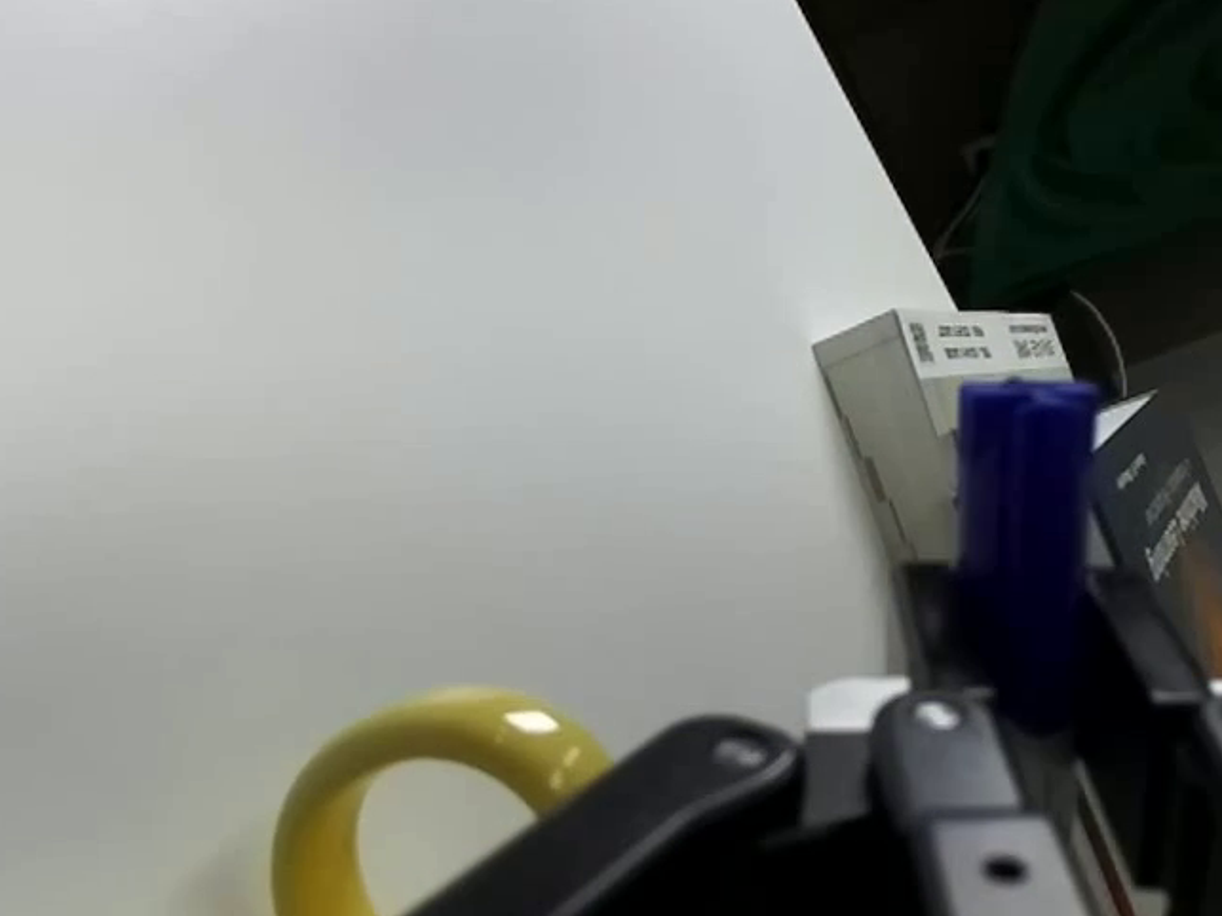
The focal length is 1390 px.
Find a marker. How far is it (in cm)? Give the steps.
Pixel: (1023, 508)
Endpoints: (960, 550), (1084, 556)
Size in pixels = √((1084 − 960)² + (556 − 550)²) = 124 px
Actual size ≈ 1.3 cm
Distance = focal length × actual size / size in pixels = 1390 × 1.3 / 124 = 14.6 cm
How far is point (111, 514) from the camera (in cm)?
22.2
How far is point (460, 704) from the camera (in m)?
0.187
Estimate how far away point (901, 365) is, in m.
0.480
